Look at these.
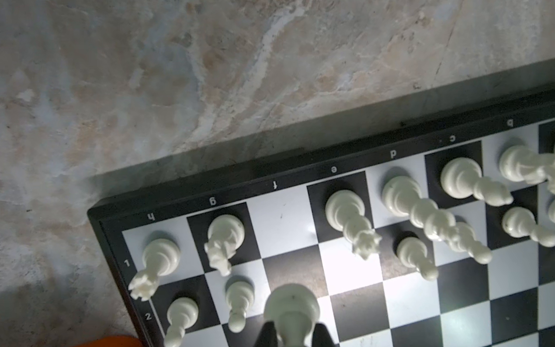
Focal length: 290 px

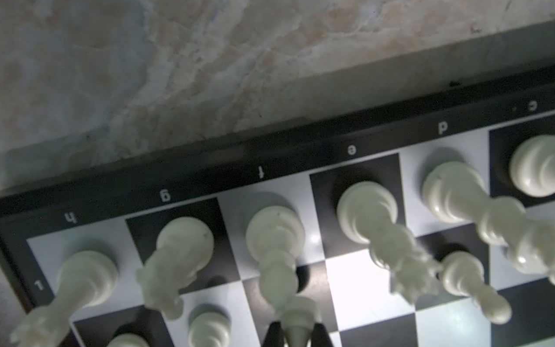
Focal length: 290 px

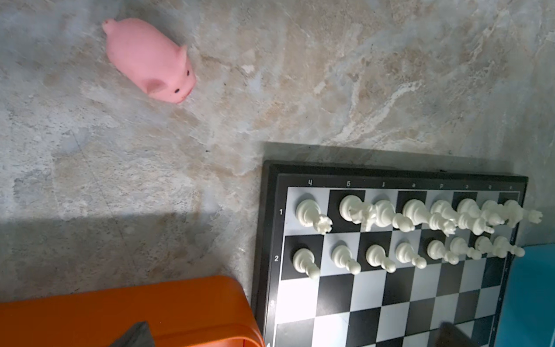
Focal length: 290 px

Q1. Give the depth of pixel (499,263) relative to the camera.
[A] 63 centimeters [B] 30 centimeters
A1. [B] 30 centimeters

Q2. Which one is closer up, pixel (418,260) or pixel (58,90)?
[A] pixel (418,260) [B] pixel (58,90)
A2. [B] pixel (58,90)

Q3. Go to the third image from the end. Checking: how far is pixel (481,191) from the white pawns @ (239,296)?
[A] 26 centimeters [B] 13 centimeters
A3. [B] 13 centimeters

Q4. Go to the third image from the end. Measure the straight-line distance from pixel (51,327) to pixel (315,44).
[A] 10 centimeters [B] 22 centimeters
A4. [B] 22 centimeters

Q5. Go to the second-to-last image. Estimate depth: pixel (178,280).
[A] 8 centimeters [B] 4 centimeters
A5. [A] 8 centimeters

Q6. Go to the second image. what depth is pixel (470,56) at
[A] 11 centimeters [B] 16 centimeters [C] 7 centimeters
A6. [A] 11 centimeters

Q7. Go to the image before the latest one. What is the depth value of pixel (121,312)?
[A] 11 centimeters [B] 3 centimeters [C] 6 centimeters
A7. [A] 11 centimeters

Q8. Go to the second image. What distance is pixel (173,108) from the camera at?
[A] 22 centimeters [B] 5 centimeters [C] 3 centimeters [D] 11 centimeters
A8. [D] 11 centimeters

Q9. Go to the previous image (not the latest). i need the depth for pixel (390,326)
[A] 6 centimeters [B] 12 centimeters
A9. [B] 12 centimeters

